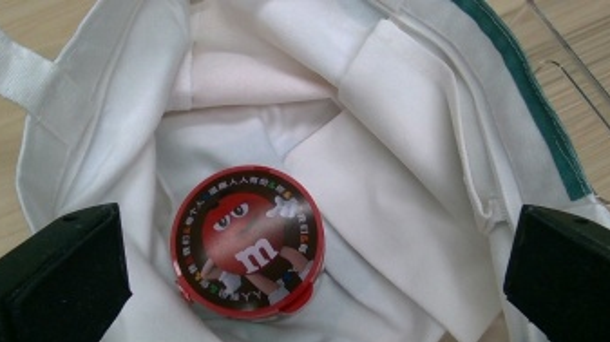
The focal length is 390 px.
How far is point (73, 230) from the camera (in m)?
0.08
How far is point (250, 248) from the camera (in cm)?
15.8
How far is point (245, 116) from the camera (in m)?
0.25
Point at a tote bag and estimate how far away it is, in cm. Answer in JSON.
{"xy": [373, 96], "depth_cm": 22.2}
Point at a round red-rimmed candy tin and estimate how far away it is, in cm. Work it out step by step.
Location: (248, 237)
Opposite edges: (172, 243), (323, 243)
Size in the image = 323 - 172 = 151 px
Actual size: about 6.3 cm
Distance from the camera = focal length * actual size / size in the image = 390 * 6.3 / 151 = 16.3 cm
